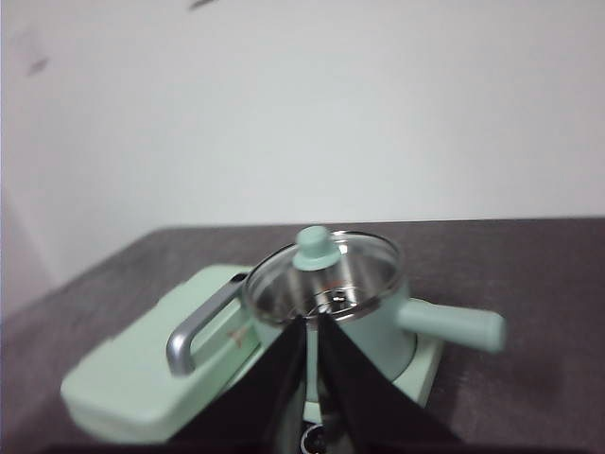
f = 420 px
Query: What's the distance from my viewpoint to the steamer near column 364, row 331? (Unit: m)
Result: 0.353 m
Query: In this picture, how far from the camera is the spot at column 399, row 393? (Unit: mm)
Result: 79 mm
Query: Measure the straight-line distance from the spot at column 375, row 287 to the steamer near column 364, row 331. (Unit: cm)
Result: 7.7 cm
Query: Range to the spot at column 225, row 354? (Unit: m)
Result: 0.431 m
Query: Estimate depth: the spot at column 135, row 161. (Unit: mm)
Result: 1028 mm
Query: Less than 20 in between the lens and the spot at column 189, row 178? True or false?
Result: false
